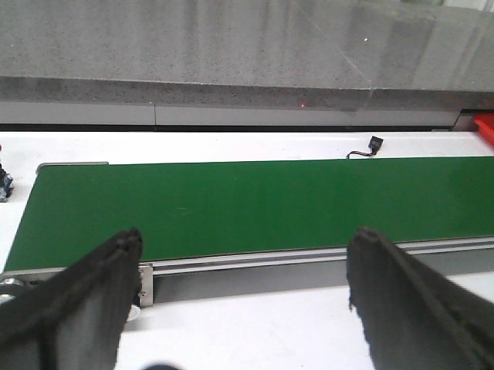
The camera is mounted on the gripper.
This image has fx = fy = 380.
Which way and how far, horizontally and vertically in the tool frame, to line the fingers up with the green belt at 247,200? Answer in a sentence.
Move 0.004m right and 0.120m down.
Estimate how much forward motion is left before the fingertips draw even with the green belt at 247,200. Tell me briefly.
Something like 0.310m.
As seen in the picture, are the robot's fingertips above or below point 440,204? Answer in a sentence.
In the picture, the robot's fingertips are below point 440,204.
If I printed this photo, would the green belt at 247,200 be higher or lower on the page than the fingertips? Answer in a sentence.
In the photo, the green belt at 247,200 appears higher than the fingertips.
